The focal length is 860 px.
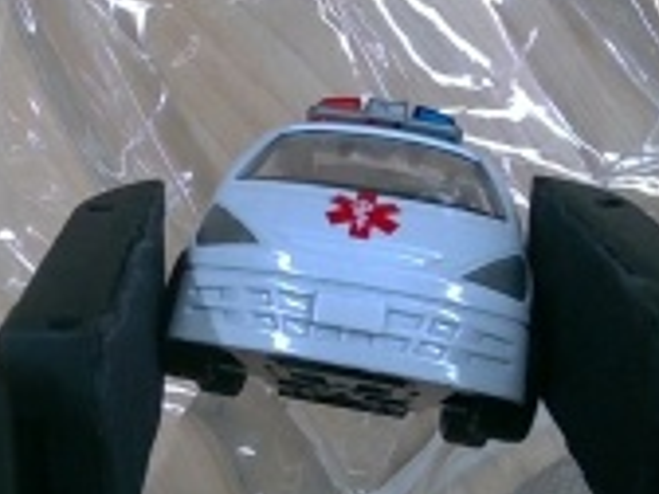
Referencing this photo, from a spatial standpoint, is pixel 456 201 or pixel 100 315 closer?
pixel 100 315

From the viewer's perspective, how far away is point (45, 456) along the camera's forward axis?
0.239 feet

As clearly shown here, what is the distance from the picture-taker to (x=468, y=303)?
95 millimetres

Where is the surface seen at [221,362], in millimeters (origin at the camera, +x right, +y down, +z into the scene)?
(-12, 13, 95)

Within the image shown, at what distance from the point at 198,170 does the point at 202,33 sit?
0.150 feet

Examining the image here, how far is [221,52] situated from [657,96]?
0.147 meters

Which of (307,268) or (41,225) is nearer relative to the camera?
(307,268)

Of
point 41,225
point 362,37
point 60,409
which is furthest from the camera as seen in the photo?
point 362,37

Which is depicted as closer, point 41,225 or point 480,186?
point 480,186

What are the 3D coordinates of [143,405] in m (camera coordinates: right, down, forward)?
(-0.019, 0.016, 0.087)

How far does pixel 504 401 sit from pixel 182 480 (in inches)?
7.16

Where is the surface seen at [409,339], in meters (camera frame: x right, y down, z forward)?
(0.008, 0.010, 0.092)

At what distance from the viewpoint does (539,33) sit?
0.288 meters

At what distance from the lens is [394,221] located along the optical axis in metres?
0.098

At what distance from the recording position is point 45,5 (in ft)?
0.877

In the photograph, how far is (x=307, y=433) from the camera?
26.4 cm

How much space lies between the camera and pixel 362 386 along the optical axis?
0.312 feet

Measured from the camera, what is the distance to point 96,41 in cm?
26.8

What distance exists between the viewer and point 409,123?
4.76 inches

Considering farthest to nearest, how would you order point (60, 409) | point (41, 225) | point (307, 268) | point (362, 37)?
point (362, 37) > point (41, 225) > point (307, 268) > point (60, 409)

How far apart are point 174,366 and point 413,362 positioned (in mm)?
27

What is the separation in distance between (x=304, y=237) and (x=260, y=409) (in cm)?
17.4

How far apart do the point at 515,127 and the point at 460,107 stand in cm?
1.9
